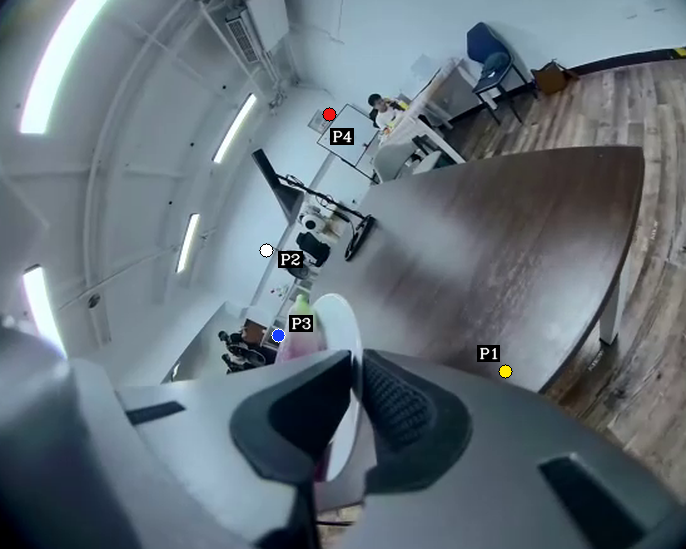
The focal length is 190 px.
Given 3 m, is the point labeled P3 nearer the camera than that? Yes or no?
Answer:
no
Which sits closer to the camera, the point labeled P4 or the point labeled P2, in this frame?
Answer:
the point labeled P4
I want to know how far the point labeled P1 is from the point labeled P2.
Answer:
roughly 4.7 m
